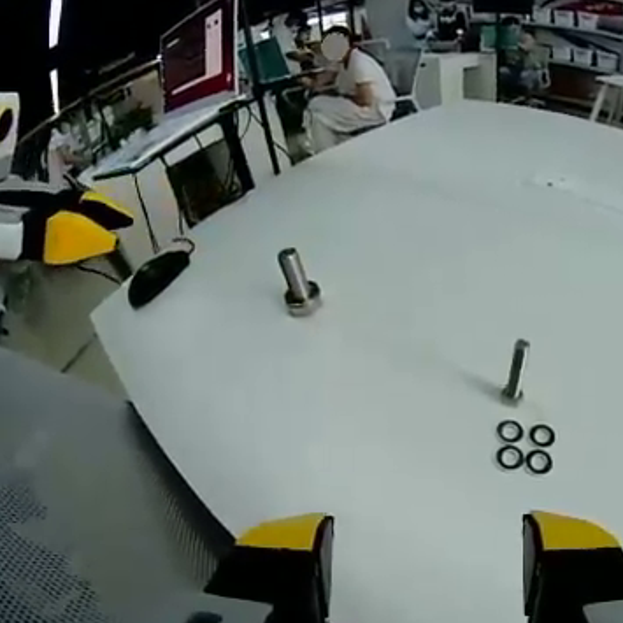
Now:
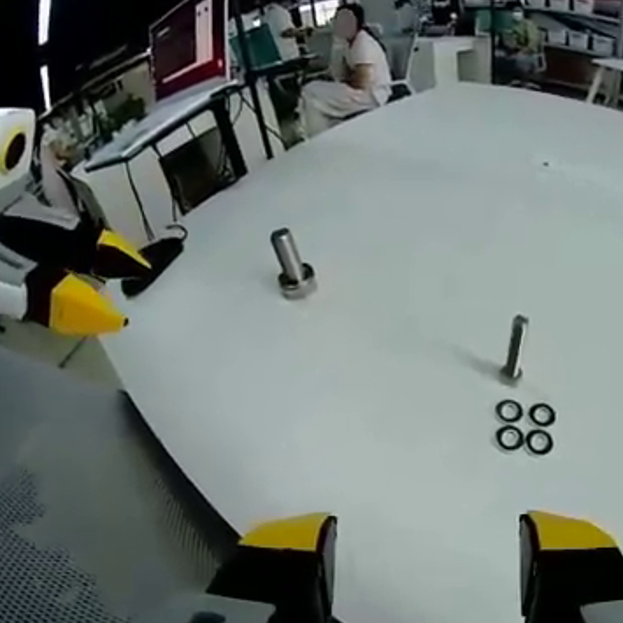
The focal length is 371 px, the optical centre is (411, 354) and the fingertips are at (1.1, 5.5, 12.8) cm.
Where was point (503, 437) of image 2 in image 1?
[503, 456]
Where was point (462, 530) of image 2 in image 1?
[461, 545]
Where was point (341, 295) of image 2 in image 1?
[346, 313]
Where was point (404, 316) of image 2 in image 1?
[408, 336]
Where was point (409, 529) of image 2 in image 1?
[409, 542]
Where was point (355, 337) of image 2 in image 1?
[359, 356]
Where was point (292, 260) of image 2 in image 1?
[298, 279]
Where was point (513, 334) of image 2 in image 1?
[514, 357]
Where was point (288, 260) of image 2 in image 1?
[294, 279]
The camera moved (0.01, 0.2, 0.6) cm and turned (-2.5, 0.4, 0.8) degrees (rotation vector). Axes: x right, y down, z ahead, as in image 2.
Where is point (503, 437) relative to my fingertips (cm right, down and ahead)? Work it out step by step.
Same point in image 1: (503, 456)
Lens distortion: small
Without the rotation = (503, 456) rotated by (2.5, -0.4, -0.8) degrees = (501, 437)
Parallax in x = 501 - 503 = -2 px, too small to triangulate
Depth ≈ 24.0 cm
Right of the camera ≈ 6.2 cm
Down from the camera ≈ 5.6 cm
From the fingertips = (right, down, depth) - fingertips = (6.2, 5.6, 24.0) - (1.1, 5.5, 12.8) = (5.1, 0.1, 11.2) cm
If I closed now, would that point be between the fingertips? no
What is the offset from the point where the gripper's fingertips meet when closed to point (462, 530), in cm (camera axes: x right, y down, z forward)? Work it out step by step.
Same point in image 1: (461, 545)
Lens distortion: too large to triangulate
Depth ≈ 20.4 cm
Right of the camera ≈ 3.1 cm
Down from the camera ≈ 10.6 cm
From the fingertips = (right, down, depth) - fingertips = (3.1, 10.6, 20.4) - (1.1, 5.5, 12.8) = (2.0, 5.1, 7.6) cm
If I closed now, would that point be between the fingertips? no
